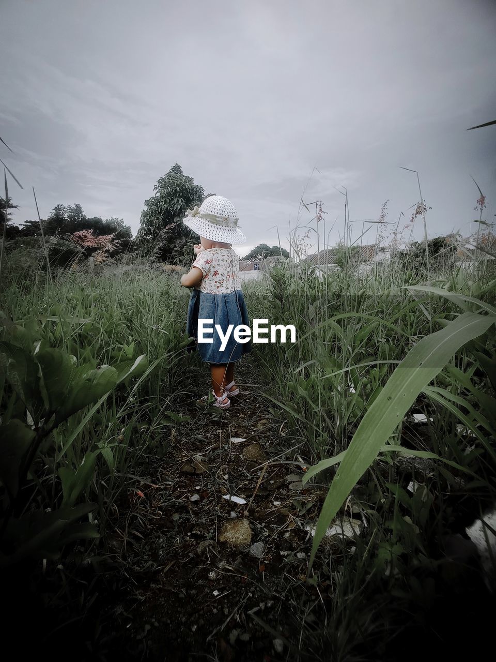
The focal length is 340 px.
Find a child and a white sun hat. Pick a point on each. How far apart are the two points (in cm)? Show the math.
Child: pixel (216, 290), depth ≈ 129.1 cm
White sun hat: pixel (215, 220), depth ≈ 133.0 cm
Offset across the image ≈ 28.3 cm
Depth offset = 133.0 − 129.1 = 3.9 cm
Total distance = √(offset across the image² + depth offset²) = √(28.3² + 3.9²) = 28.6 cm
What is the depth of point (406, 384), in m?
0.45
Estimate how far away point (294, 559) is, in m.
0.61
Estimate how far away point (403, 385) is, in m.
0.45
